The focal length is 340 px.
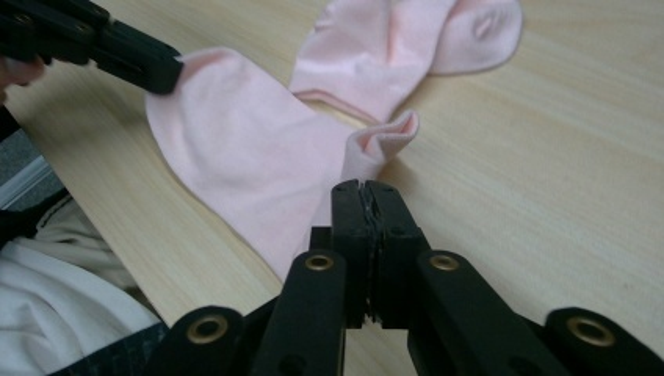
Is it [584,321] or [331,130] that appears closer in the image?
[584,321]

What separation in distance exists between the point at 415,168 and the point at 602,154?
81 mm

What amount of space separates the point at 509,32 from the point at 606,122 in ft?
0.237

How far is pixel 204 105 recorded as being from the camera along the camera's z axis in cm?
19.3

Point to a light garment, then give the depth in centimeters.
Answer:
(54, 306), 22.0 centimeters

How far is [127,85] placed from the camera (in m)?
0.238

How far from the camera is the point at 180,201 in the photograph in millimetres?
183

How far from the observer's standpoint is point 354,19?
0.190m

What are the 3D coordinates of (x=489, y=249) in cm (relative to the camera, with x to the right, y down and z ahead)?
(6.6, 2.6, 14.1)

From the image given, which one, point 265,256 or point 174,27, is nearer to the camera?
point 265,256

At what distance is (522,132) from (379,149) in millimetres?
85

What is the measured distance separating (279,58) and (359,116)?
0.243ft

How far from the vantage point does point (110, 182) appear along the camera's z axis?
0.200 m

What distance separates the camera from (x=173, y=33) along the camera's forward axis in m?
0.256

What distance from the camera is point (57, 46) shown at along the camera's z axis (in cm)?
16.4

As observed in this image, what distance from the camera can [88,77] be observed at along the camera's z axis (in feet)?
0.826

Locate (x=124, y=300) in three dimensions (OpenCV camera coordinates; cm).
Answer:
(-13.7, 7.5, 22.4)

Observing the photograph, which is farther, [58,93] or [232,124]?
[58,93]
